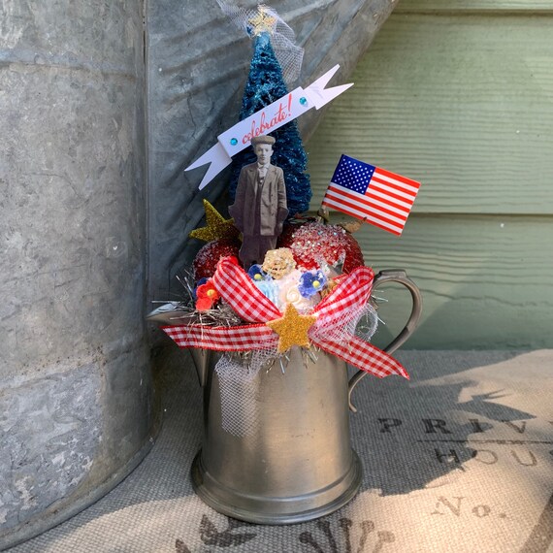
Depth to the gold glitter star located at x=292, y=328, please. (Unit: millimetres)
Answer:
422
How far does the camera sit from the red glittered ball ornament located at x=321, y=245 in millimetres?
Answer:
459
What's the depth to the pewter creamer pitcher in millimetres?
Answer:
441
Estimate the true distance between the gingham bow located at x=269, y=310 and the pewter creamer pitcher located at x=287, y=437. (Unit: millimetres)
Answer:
65
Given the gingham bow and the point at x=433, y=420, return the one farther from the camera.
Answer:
point at x=433, y=420
